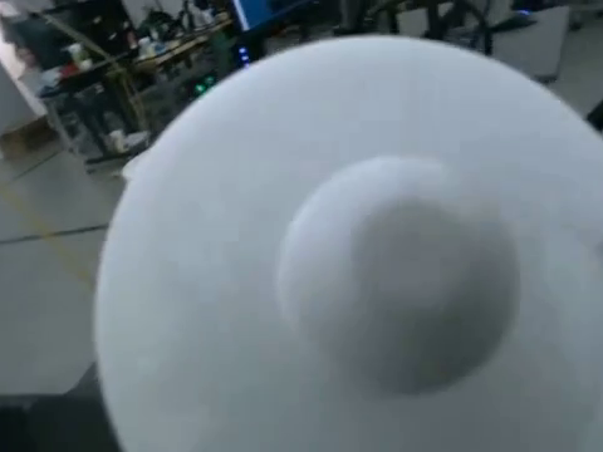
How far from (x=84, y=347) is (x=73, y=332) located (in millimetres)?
182

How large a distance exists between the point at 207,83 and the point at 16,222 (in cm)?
249.5

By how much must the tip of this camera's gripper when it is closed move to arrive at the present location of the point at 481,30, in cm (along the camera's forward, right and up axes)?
(97.6, 47.7, 55.4)

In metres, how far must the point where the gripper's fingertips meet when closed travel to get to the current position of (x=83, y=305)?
2.595

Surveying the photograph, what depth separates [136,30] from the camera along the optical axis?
14.908 feet

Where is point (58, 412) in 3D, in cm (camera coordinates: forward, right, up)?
(4.0, -2.3, -1.8)

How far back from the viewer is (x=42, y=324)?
7.595ft

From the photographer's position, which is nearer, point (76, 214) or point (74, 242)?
point (74, 242)

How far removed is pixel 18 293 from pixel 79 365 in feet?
3.715

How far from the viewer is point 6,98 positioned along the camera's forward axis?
478.6cm

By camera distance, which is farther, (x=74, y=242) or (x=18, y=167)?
(x=18, y=167)

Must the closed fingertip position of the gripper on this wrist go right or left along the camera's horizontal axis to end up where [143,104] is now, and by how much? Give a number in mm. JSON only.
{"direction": "left", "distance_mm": 1705}

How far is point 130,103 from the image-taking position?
169.06 inches

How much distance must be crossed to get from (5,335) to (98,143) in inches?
101.12

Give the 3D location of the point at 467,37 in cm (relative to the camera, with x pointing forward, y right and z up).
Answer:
(106.7, 44.7, 50.7)

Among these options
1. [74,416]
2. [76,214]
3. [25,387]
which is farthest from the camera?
[76,214]

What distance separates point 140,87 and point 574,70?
4.059 metres

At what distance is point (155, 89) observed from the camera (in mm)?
4499

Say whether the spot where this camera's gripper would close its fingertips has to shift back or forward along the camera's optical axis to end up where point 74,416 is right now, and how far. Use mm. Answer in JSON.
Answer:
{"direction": "back", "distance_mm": 67}

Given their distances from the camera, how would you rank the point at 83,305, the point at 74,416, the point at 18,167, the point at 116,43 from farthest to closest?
the point at 18,167, the point at 116,43, the point at 83,305, the point at 74,416

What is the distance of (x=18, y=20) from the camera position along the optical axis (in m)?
3.772

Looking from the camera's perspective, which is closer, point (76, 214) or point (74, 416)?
point (74, 416)

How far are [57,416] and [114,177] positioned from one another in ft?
14.586

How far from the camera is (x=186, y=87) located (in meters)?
4.756

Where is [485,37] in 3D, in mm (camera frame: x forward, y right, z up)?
(1057, 491, 504)

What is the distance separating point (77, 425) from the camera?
42 mm

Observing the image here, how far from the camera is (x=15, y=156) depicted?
5414mm
